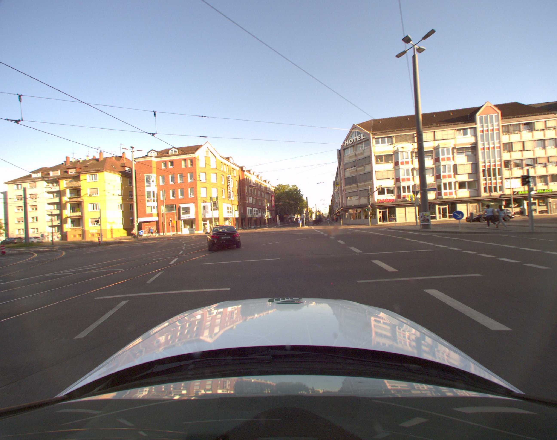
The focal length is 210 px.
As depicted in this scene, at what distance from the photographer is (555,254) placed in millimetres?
6647

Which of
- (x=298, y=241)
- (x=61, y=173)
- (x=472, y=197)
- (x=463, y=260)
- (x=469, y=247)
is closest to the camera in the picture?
(x=463, y=260)

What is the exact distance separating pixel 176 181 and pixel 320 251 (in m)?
44.1

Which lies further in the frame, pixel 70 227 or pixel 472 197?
pixel 70 227

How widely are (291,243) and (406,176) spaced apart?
110 ft

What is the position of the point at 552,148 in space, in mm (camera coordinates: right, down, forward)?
(44526, -11425, 34408)

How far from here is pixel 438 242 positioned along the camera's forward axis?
10.2 metres

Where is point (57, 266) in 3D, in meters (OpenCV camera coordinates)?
(-10.77, 2.27, 9.97)

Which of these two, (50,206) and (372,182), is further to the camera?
(50,206)

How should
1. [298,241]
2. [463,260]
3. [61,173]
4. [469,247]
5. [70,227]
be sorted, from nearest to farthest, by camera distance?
[463,260] < [469,247] < [298,241] < [70,227] < [61,173]

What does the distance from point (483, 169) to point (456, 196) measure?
19.6 ft

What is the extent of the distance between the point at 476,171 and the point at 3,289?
52211mm

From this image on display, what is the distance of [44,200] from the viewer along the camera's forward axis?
5084 cm

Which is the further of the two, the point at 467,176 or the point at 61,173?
the point at 61,173

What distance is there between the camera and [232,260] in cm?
882

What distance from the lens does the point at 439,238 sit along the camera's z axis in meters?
11.6

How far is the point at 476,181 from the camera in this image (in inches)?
1439

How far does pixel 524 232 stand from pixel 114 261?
2255 cm

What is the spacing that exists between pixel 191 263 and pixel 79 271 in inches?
176

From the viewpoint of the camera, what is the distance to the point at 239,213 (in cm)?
5679

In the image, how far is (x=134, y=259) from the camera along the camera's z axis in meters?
11.0

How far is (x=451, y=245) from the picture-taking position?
9.25 meters

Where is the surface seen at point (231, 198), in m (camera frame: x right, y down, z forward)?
(-12.24, -4.90, 50.08)
